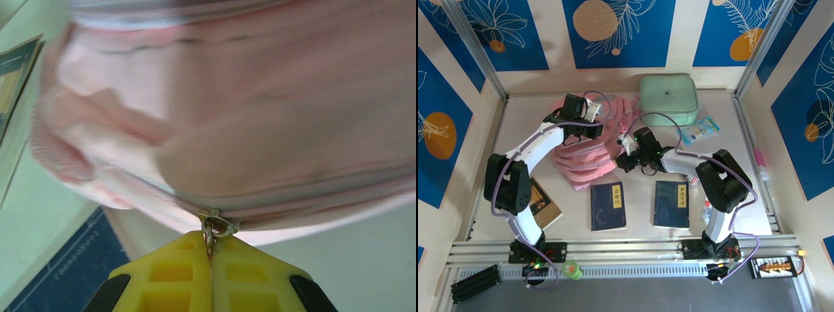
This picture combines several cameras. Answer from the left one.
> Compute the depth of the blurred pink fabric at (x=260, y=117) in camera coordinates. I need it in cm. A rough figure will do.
16 cm
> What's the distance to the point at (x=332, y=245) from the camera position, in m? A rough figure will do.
0.14 m
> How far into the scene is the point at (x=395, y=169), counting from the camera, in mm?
129 mm
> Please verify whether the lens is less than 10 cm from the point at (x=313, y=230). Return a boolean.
False
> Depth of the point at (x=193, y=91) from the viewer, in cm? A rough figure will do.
19 cm
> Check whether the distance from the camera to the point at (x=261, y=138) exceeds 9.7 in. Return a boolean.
False
